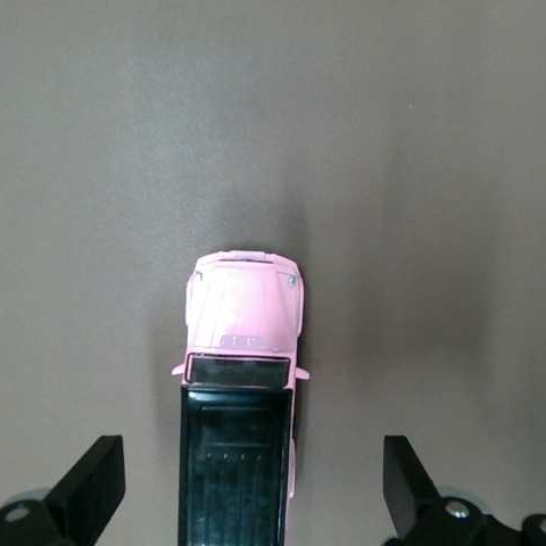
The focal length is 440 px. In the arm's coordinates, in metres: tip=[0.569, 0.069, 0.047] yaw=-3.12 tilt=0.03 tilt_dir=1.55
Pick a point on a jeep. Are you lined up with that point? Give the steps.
Jeep: at (241, 393)
Where the gripper would land: (254, 442)
Offset right in the picture ~ -0.005 m
Offset up in the picture ~ 0.019 m
Picture right, in the arm's axes = (cos(yaw), sin(yaw)) = (cos(-3.12), sin(-3.12)) = (-1.000, -0.022)
Picture up, in the arm's axes = (-sin(yaw), cos(yaw)) = (0.022, -1.000)
Move = offset right * picture right + offset up * picture up = -0.005 * (-1.000, -0.022) + 0.019 * (0.022, -1.000) = (0.005, -0.019) m
Target = tip + move = (0.569, 0.069) + (0.005, -0.019) = (0.574, 0.050) m
Length of the move = sqrt(0.005**2 + (-0.019)**2) = 0.01965 m
Lined up (within 0.02 m)? 0.01965 < 0.02, so yes
